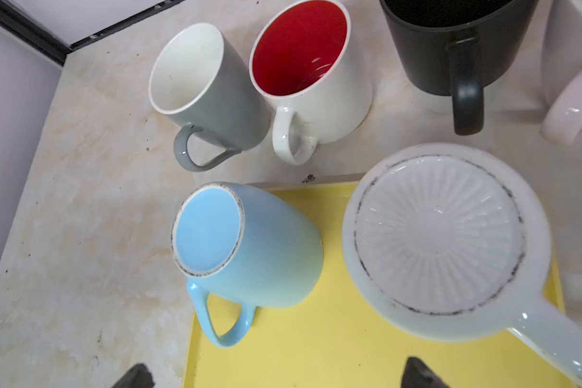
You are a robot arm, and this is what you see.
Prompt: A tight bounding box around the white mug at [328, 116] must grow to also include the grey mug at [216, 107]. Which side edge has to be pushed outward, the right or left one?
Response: left

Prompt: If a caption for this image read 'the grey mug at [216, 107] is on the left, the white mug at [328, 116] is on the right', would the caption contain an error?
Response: no

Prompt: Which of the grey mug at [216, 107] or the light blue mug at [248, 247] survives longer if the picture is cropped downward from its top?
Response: the light blue mug

